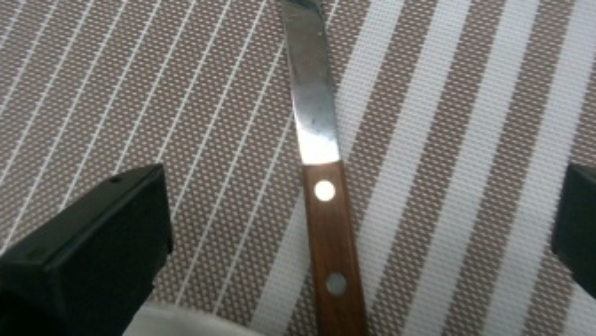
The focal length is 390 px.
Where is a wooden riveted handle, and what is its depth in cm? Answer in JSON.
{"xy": [339, 290], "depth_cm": 11.5}
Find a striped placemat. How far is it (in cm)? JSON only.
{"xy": [511, 73], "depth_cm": 13.0}
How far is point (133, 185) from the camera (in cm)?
7.7
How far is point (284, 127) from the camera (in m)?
0.132
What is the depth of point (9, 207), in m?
0.132
